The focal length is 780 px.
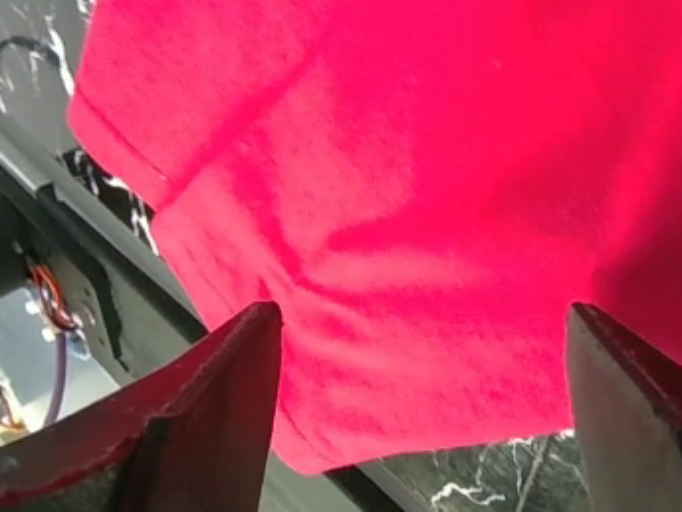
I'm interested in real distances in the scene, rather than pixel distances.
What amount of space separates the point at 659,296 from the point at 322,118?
3.65 inches

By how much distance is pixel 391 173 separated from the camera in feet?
0.596

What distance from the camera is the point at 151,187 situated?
27.8cm

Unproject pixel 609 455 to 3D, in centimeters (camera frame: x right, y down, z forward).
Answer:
(3.9, 2.9, 11.1)

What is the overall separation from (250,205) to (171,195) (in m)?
0.046

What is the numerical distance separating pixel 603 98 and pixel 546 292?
1.94 inches

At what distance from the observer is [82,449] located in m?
0.085

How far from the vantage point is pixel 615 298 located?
14.8 centimetres

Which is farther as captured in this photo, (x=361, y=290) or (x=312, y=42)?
(x=361, y=290)

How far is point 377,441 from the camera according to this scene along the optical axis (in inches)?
9.75

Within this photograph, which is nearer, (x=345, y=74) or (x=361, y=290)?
(x=345, y=74)

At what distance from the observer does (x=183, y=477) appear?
94 mm

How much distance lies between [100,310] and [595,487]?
13.60 inches

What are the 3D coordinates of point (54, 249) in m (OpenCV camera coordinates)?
(-0.150, -0.004, 0.427)

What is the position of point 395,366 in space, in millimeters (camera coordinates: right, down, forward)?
(16, 31, 220)

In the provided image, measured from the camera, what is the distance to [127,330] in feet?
1.406

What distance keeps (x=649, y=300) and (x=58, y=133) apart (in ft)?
0.991

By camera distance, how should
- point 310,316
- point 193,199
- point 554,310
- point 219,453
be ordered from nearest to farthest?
point 219,453 → point 554,310 → point 310,316 → point 193,199

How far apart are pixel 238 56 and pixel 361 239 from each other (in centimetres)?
5.8

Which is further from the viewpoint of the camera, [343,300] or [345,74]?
[343,300]

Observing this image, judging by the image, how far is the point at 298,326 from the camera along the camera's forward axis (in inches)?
9.73

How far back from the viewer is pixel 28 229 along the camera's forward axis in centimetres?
44.9

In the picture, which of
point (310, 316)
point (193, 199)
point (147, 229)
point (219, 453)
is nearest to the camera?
point (219, 453)
